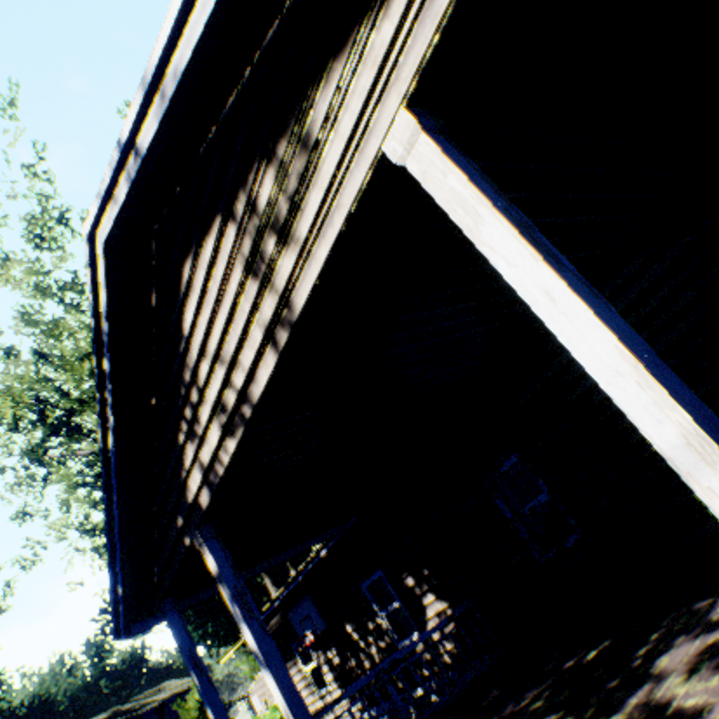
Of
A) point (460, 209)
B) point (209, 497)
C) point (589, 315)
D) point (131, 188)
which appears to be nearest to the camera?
point (589, 315)

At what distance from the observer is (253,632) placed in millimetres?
5700

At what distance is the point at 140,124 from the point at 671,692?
561cm

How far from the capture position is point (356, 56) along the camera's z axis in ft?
10.2

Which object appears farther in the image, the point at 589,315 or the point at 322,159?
the point at 322,159

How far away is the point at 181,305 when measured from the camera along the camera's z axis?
17.5 ft

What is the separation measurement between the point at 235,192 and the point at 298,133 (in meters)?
0.87

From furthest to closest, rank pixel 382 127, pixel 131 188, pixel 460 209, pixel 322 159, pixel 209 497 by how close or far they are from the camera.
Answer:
pixel 209 497, pixel 131 188, pixel 322 159, pixel 382 127, pixel 460 209

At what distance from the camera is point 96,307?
545 centimetres

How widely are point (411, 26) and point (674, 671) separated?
194 inches

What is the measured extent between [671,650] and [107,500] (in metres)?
6.16

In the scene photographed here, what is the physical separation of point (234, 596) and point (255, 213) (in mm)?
4077

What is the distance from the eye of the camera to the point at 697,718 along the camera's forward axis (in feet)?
11.2

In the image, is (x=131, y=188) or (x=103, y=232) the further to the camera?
(x=103, y=232)

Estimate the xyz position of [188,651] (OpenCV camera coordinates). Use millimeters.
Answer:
(-2418, 4131, 7534)

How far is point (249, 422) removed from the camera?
15.7 ft

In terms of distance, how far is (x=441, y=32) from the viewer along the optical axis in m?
2.70

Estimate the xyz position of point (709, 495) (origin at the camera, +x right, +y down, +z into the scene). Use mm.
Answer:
(1358, 533, 2151)

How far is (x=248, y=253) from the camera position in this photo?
428cm

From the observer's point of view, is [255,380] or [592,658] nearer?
[255,380]

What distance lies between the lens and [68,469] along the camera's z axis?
25.1 metres

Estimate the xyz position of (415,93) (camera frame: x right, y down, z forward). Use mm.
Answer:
(273, -1324, 2903)

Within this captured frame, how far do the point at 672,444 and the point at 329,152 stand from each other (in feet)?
7.96
